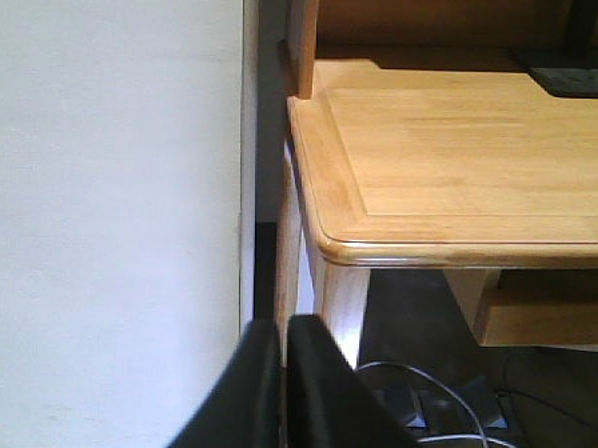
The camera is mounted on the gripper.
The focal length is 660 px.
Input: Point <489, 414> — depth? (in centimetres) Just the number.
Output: 134.2
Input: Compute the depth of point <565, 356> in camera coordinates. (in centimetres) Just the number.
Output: 150.5
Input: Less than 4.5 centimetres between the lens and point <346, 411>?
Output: Nope.
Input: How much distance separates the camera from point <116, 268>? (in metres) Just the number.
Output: 0.846
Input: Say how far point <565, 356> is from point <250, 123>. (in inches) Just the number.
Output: 41.9
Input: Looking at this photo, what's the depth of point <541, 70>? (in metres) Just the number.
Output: 0.853
